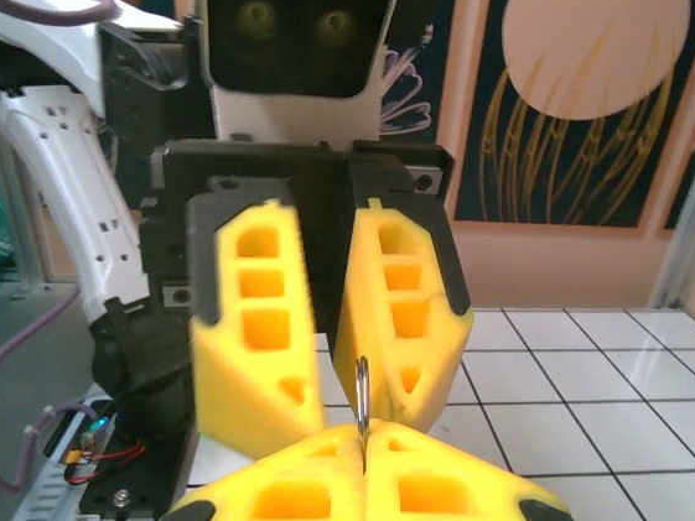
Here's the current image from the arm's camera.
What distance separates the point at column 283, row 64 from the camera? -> 13.5 cm.
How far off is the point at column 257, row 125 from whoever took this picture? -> 15.9 cm.
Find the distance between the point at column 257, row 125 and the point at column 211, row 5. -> 4.1 cm.
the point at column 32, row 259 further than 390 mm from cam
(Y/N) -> Y.
